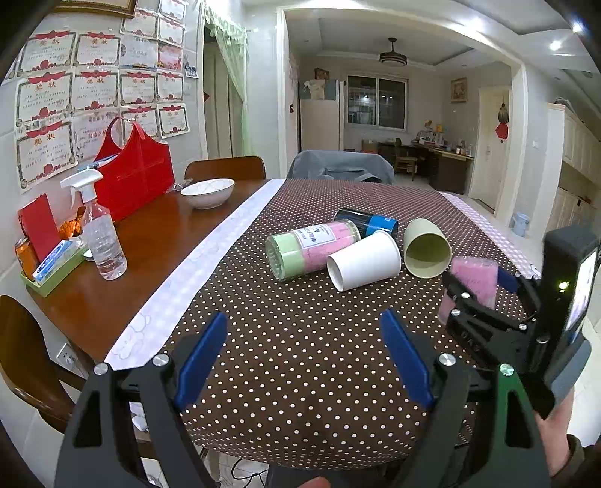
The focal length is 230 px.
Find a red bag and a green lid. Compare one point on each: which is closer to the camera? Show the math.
Red bag: pixel (135, 169), depth ~ 62.5 cm
Green lid: pixel (289, 256), depth ~ 30.4 cm
Comparison: 30.4 < 62.5
Closer: green lid
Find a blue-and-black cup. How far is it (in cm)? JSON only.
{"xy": [370, 220], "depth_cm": 37.2}
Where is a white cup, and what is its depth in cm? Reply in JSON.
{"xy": [363, 261], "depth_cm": 29.2}
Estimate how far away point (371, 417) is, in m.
0.157
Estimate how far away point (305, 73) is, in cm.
335.5
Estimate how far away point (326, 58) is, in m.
3.520
